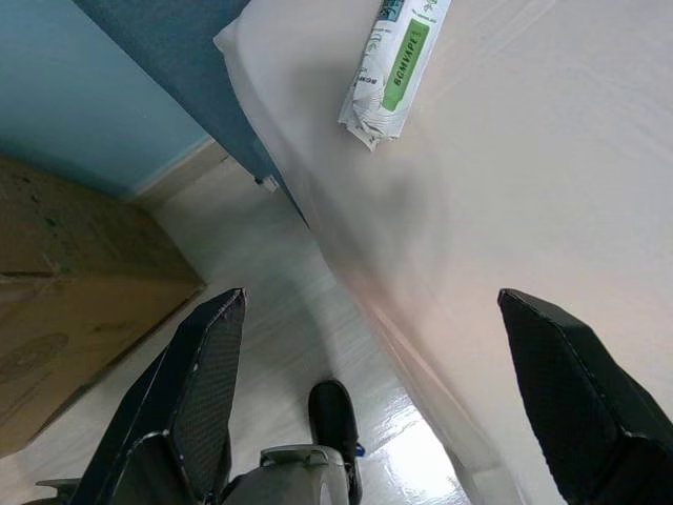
What's the depth to the point at (125, 359) (cm)? Return JSON.
=> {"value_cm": 76.2}
What's the depth to the point at (382, 413) (cm)? Return JSON.
=> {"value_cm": 67.3}
What's the depth to the point at (419, 22) (cm)? Return JSON.
=> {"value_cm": 30.9}
